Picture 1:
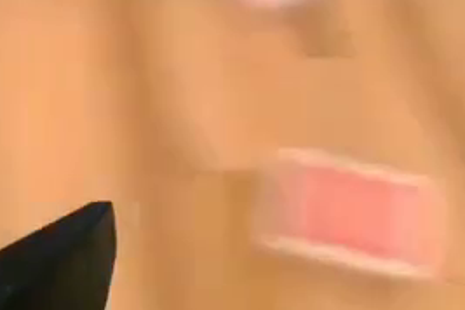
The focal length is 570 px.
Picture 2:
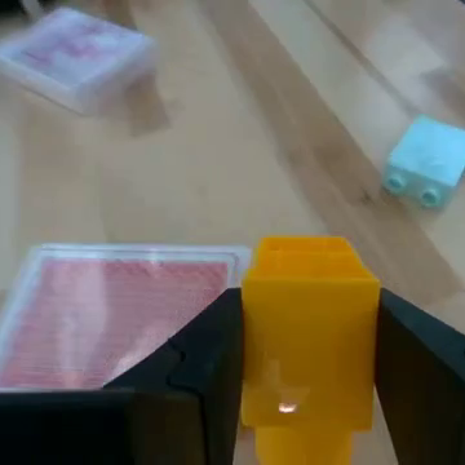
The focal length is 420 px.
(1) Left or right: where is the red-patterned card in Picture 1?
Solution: Right
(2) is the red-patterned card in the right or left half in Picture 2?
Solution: Left
